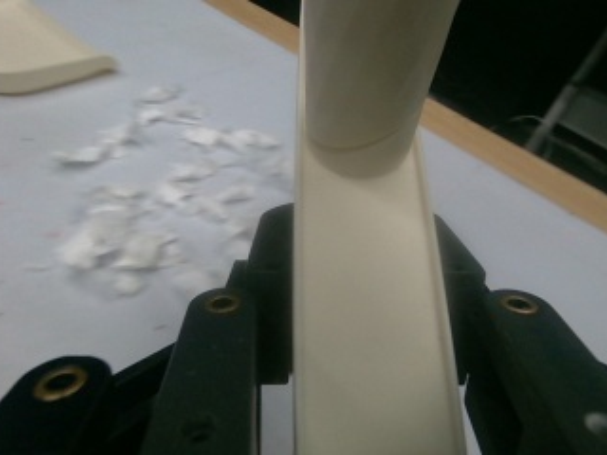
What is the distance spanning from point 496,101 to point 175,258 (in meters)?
1.714

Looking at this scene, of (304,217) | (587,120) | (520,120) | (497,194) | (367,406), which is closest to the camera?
(367,406)

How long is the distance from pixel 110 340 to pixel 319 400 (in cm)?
16.3

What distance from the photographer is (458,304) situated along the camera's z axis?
0.256 ft

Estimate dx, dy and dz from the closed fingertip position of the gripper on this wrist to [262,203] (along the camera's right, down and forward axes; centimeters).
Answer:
(-3.9, -2.2, 16.7)

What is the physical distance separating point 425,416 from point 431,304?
0.063 ft

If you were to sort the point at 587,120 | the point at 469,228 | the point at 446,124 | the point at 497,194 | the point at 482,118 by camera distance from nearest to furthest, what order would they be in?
the point at 469,228 < the point at 497,194 < the point at 446,124 < the point at 587,120 < the point at 482,118

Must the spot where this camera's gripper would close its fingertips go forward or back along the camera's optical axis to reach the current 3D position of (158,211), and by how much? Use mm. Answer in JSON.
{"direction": "forward", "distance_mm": 147}

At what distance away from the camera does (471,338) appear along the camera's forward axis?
2.93 inches

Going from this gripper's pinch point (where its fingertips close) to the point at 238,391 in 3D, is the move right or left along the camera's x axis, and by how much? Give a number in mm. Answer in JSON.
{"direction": "left", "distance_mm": 20}

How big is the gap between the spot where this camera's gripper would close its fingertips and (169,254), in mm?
153

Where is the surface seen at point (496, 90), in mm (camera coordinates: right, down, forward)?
(769, -549, 1619)

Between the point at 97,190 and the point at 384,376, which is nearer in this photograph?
the point at 384,376

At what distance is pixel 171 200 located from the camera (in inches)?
10.52

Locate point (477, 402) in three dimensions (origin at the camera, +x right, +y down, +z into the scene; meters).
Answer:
(0.030, 0.031, 0.071)

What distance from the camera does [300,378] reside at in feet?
0.227

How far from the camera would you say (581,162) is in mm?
1514

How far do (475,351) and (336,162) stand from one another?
48 millimetres

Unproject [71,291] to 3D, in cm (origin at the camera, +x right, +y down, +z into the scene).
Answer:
(-11.8, 3.2, 21.2)

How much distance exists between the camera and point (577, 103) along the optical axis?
1.366m

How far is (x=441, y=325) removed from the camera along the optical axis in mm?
73

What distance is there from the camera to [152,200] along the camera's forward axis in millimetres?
265

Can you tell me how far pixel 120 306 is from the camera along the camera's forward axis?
211 millimetres

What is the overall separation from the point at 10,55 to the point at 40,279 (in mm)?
245

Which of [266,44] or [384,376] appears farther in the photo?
[266,44]

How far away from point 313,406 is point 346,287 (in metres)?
0.022

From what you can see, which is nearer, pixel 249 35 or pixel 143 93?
pixel 143 93
